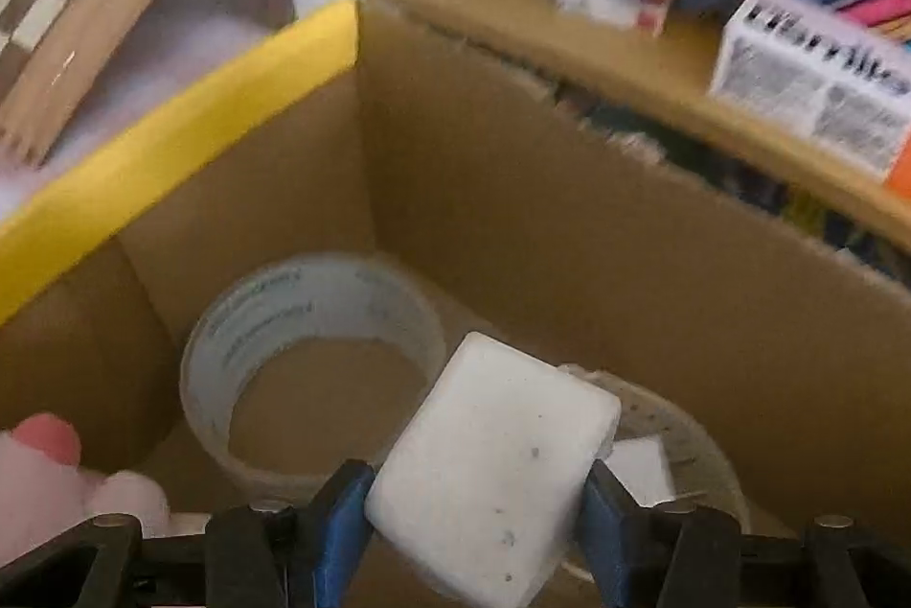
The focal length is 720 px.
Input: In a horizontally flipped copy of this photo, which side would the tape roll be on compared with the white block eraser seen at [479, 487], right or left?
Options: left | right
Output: right
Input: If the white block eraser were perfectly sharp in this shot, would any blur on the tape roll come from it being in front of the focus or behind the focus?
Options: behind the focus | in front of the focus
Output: behind the focus
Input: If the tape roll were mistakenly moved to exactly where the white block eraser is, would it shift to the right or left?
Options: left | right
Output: right
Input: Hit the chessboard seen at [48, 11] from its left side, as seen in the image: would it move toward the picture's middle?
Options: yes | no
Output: yes
